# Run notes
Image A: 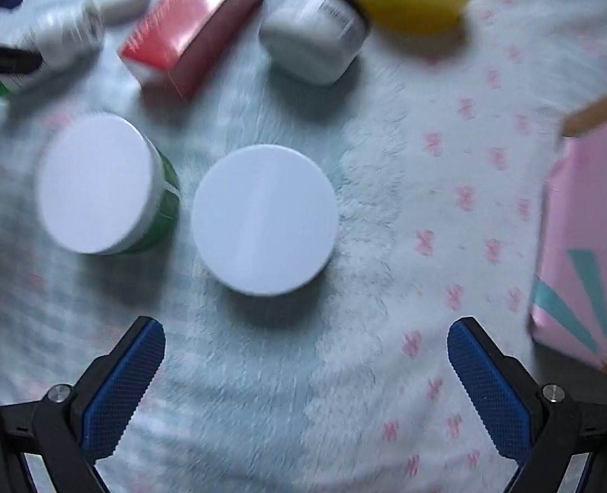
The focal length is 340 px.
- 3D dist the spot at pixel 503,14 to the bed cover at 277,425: 34 cm
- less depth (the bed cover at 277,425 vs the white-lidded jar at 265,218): the white-lidded jar
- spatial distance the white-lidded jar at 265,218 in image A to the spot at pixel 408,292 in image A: 9 cm
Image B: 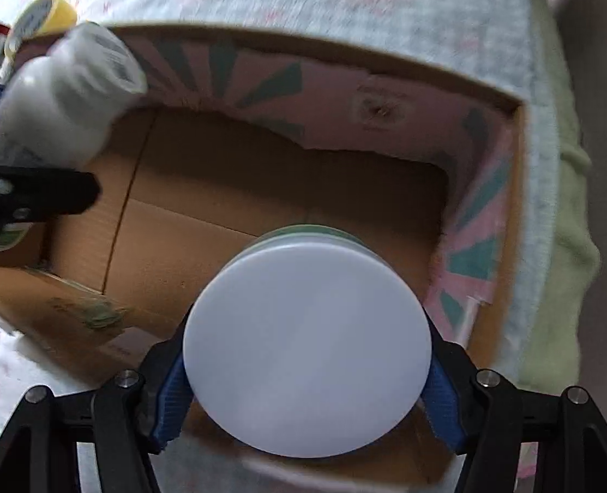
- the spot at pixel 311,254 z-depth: 8 cm
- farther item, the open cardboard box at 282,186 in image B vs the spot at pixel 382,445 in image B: the open cardboard box at 282,186 in image B
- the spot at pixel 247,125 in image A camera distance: 18 cm
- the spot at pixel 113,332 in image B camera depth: 16 cm
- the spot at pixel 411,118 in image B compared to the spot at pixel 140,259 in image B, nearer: the spot at pixel 411,118 in image B
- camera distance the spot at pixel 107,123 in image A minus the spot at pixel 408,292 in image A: -5 cm
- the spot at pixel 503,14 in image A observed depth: 19 cm
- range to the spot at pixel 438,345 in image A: 18 cm
